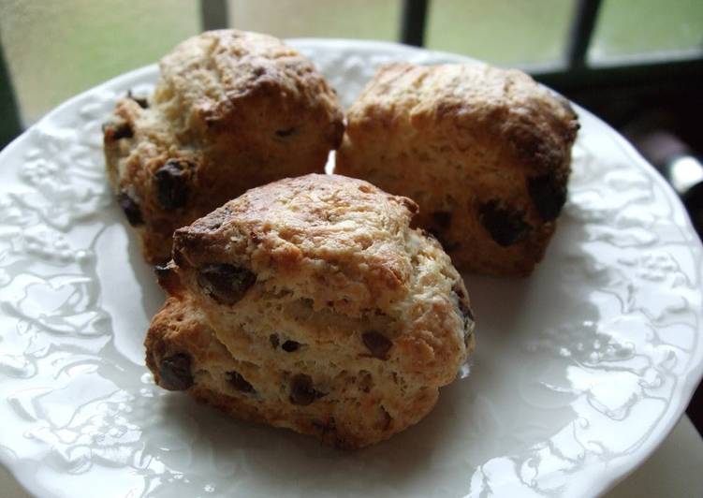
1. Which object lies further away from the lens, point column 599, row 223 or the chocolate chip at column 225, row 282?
Point column 599, row 223, I'd say.
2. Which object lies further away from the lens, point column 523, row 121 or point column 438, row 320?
Point column 523, row 121, I'd say.
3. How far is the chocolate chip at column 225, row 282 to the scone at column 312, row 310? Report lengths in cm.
Roughly 1.8 centimeters in a straight line.
